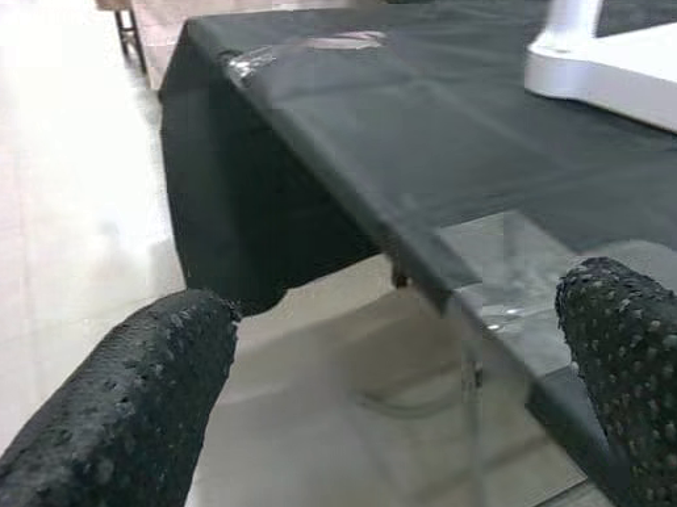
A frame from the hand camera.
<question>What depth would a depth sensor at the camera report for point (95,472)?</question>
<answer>Around 60 millimeters</answer>
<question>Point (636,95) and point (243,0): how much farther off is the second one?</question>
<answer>Around 805 millimeters</answer>
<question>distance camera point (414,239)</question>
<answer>Around 296 millimeters</answer>
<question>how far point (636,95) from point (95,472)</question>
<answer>Around 478 millimeters</answer>
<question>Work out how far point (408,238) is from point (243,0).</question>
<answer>Around 1119 millimeters</answer>
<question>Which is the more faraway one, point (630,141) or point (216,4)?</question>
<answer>Point (216,4)</answer>
